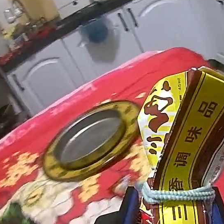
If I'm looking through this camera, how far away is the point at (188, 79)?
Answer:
Close to 3.7 inches.
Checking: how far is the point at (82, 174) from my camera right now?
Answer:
About 13.8 inches.
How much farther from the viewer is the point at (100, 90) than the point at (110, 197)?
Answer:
Roughly 11.8 inches farther from the camera.
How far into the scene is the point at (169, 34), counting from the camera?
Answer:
That's 60.6 inches.
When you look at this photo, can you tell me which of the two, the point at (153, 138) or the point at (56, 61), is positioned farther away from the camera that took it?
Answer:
Farther: the point at (56, 61)
